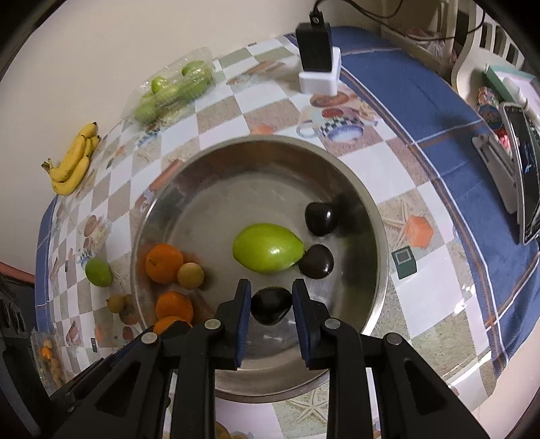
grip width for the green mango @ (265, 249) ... 0.037m
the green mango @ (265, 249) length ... 0.054m
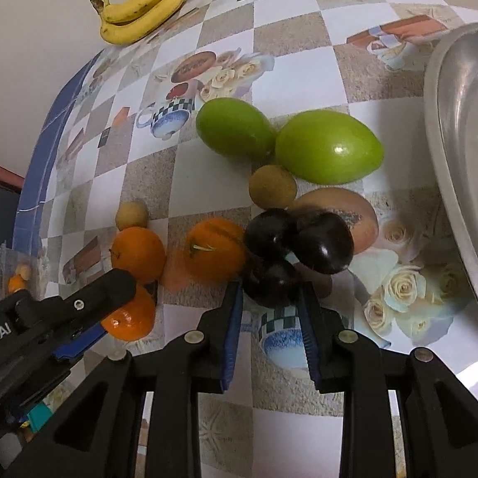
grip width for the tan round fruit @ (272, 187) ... 0.025m
